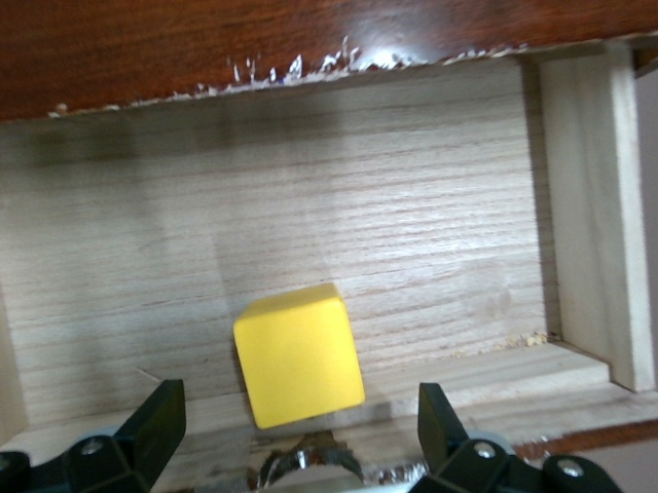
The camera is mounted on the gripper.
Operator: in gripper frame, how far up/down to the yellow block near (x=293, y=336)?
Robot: Go 21 mm up.
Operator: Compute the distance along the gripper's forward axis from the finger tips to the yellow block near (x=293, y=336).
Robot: Looks like 10 mm.
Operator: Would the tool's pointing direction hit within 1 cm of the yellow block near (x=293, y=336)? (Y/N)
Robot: N
